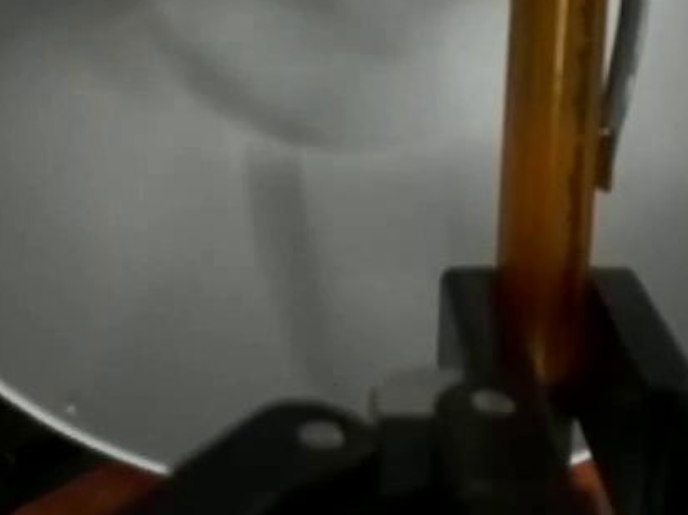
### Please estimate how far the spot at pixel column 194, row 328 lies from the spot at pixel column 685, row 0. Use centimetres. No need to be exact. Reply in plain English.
Looks like 11 cm.

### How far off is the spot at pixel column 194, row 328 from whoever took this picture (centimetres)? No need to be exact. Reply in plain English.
Estimated at 23 cm.

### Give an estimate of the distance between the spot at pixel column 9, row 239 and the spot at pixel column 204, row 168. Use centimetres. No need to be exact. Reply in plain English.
About 5 cm apart.

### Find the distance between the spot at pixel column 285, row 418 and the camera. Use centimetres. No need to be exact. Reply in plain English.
It's about 12 cm away.

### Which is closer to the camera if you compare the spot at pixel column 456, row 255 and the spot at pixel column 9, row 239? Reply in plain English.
The spot at pixel column 9, row 239 is the nearer one.

